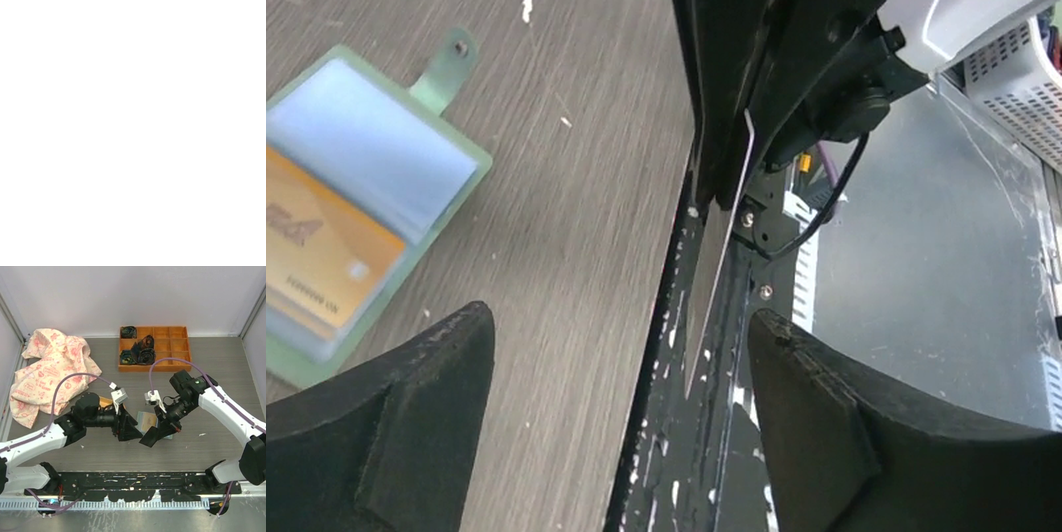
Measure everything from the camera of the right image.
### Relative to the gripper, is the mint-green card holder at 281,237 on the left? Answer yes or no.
yes

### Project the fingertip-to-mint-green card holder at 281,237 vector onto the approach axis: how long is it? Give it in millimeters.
81 mm

